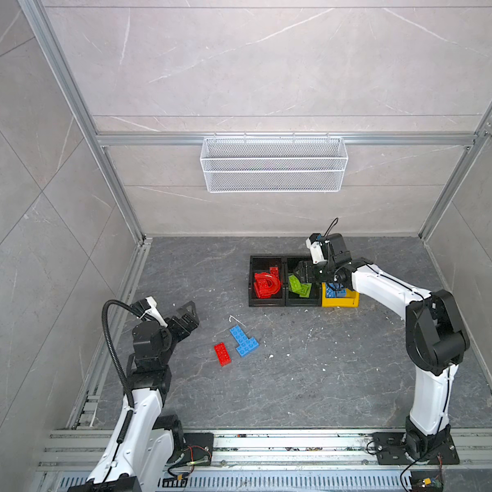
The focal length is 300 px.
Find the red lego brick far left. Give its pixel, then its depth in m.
(223, 355), 0.894 m
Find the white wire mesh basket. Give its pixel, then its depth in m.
(308, 167), 0.903 m
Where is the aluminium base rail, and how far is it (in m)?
(253, 454), 0.748 m
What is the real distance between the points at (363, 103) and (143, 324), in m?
0.840
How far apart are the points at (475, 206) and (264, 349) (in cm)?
83.3
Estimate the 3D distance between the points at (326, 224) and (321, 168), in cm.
36.3
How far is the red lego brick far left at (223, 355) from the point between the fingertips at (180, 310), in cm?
18.8
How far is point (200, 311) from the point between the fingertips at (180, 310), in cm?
16.8
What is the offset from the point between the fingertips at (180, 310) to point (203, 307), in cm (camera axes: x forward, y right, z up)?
17.3, 2.6, -1.9
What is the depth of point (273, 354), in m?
0.913
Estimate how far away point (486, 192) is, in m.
0.955
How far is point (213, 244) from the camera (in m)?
1.209
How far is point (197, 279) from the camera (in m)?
1.095
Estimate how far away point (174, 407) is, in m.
0.817
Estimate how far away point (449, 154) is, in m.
0.996
